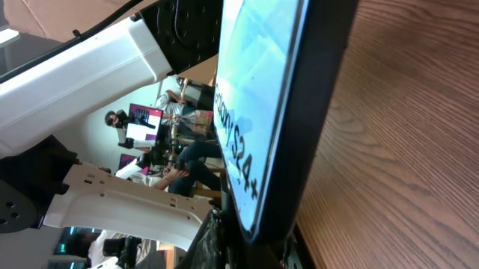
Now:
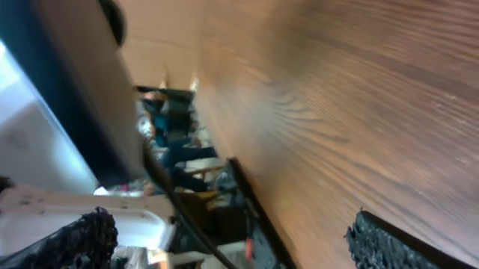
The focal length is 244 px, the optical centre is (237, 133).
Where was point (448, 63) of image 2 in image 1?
out of view
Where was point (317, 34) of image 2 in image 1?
[409, 70]
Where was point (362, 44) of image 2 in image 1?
[472, 94]
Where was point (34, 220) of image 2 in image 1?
[95, 204]
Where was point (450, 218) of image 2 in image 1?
out of view
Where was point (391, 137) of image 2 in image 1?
out of view
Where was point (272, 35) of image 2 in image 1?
[349, 58]
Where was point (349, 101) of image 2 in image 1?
[439, 152]
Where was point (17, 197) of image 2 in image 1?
[82, 177]
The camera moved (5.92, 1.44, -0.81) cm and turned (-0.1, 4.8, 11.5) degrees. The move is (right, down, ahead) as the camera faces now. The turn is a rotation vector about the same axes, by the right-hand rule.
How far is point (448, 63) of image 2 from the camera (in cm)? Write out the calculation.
Same point in image 1: out of view, so can't triangulate
Depth ≈ 18.6 cm
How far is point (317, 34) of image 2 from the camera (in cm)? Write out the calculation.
Same point in image 1: (409, 70)
Lens distortion: small
With the camera's turn undone = (409, 70) rotated by (0.1, -4.8, -11.5) degrees = (365, 43)
Shift in x = 365 - 317 = 48 px
Pixels from centre = 365 - 237 = 128 px
Depth = (focal length * move right - pixels from centre * move ahead) / shift = (244 * 5.92 - 128 * (-0.81)) / 48 = (1444.48 - (-103.68)) / 48 = 1548.16 / 48 = 32.3 cm
